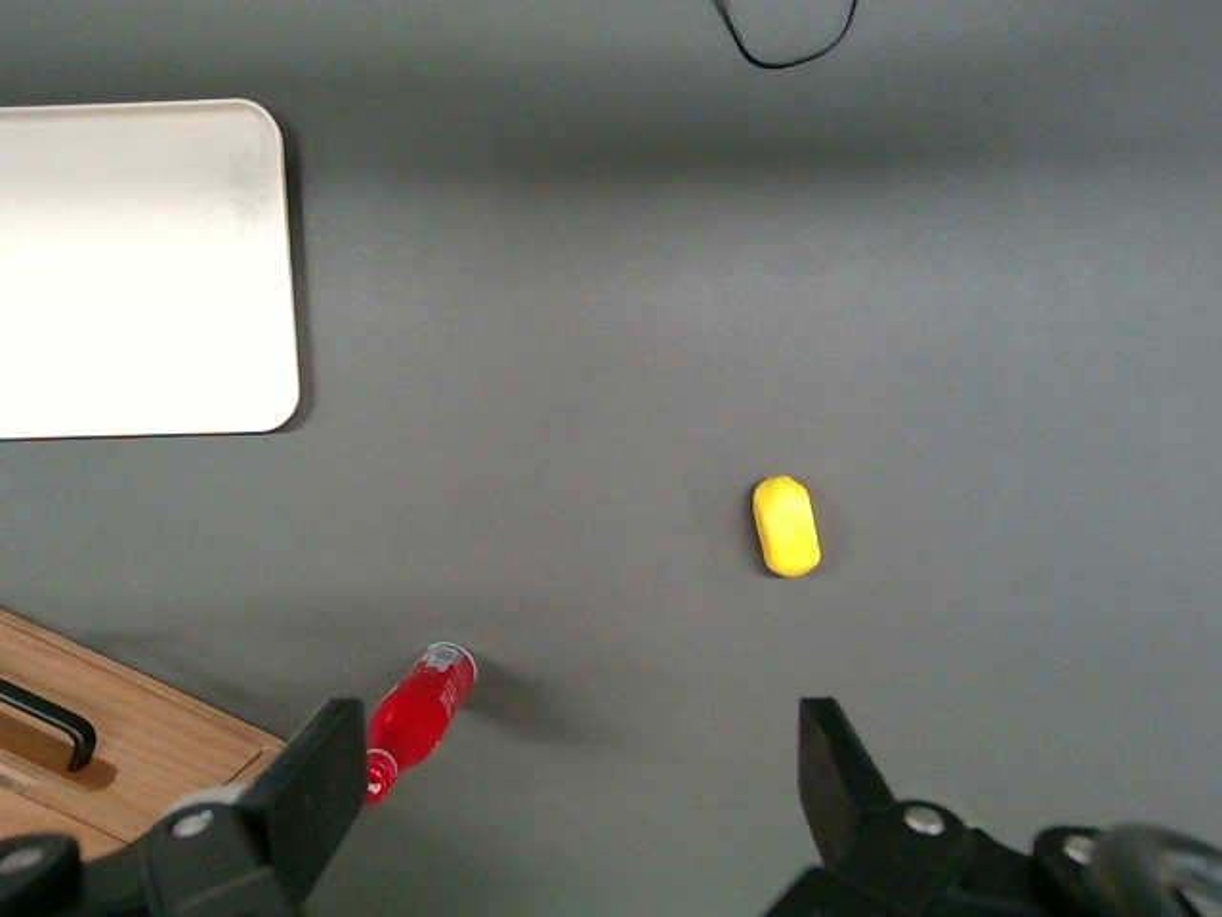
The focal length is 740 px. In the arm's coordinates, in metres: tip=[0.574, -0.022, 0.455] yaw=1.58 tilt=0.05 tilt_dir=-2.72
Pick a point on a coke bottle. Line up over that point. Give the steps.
Coke bottle: pixel (417, 717)
Where the gripper would land: (622, 476)
Gap right in the image: about -0.144 m
Gap up in the image: about -0.155 m
Image right, in the arm's axes = (cos(yaw), sin(yaw)) = (cos(1.58), sin(1.58)) = (-0.009, 1.000)
Image up, in the arm's axes = (-sin(yaw), cos(yaw)) = (-1.000, -0.009)
Move = gap right * image right + gap up * image up = -0.144 * (-0.009, 1.000) + (-0.155) * (-1.000, -0.009) = (0.156, -0.143) m
Goal = tip + move = (0.574, -0.022) + (0.156, -0.143) = (0.730, -0.165) m
Distance to move = sqrt(0.156^2 + (-0.143)^2) = 0.212 m
Lined up already (within 0.02 m)? 0.212 >= 0.02, so no
